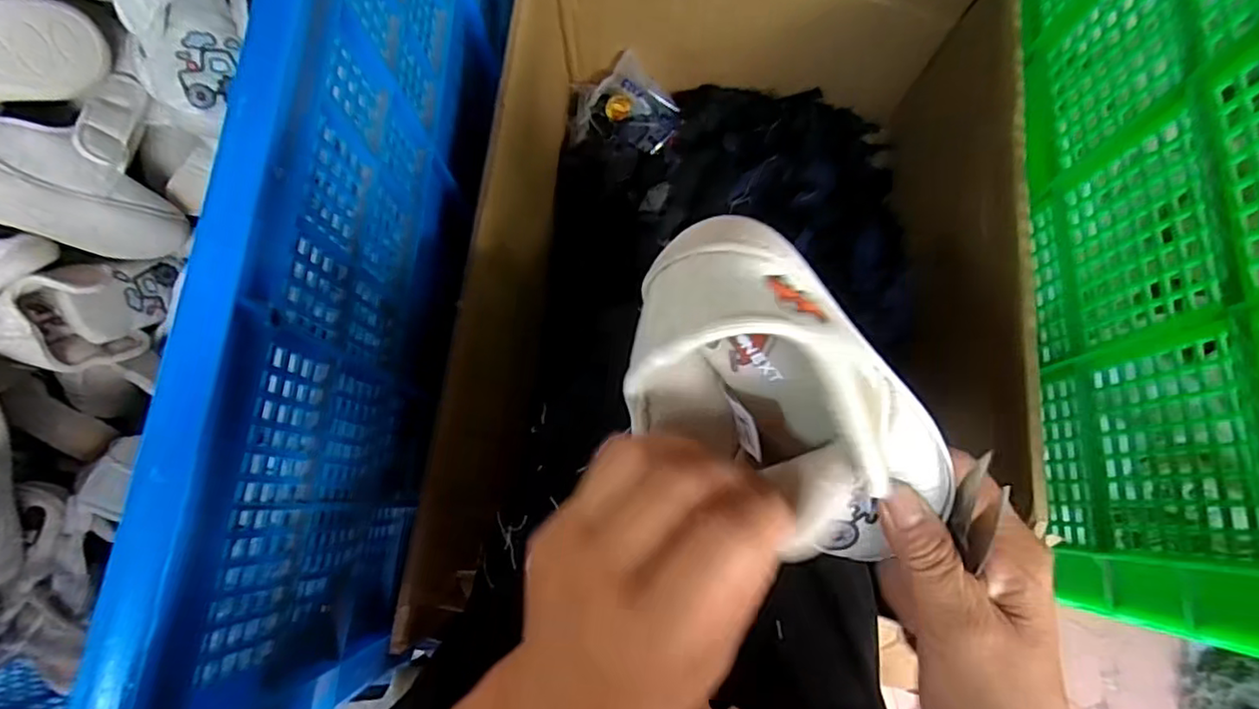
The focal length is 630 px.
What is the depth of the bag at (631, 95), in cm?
82.4
